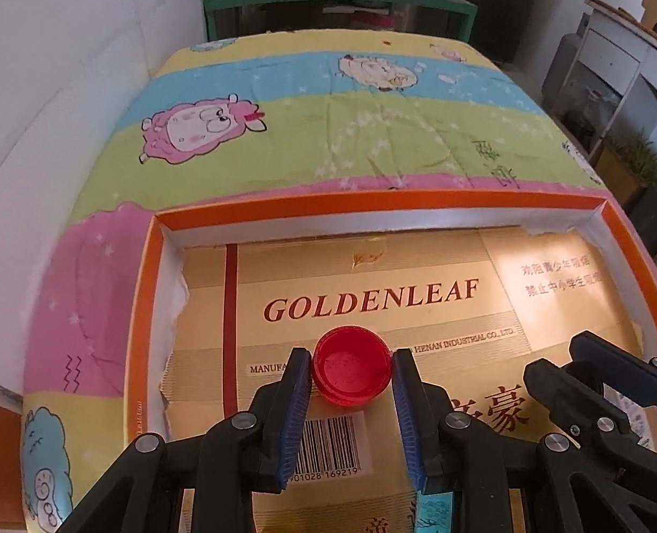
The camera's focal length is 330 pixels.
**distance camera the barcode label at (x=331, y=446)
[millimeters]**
123 millimeters

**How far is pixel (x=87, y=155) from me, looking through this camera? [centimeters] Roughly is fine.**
24 centimeters

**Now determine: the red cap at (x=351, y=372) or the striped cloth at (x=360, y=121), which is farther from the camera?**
the striped cloth

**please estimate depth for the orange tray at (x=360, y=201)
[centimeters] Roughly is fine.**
17 centimeters

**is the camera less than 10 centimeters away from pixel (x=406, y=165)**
no

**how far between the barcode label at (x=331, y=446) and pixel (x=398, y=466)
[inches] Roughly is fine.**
1 inch

